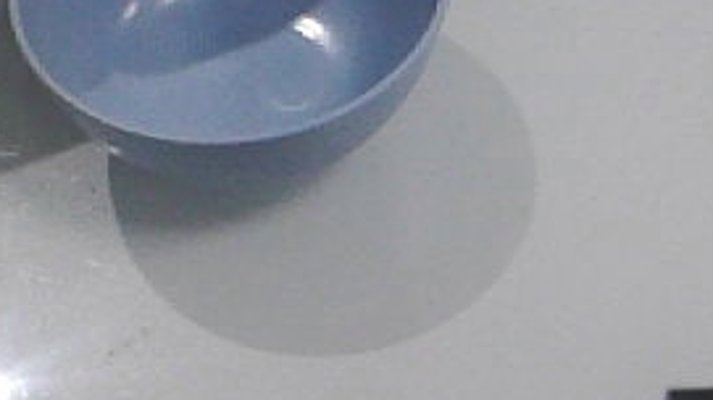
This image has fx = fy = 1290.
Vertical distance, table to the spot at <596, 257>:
0 inches
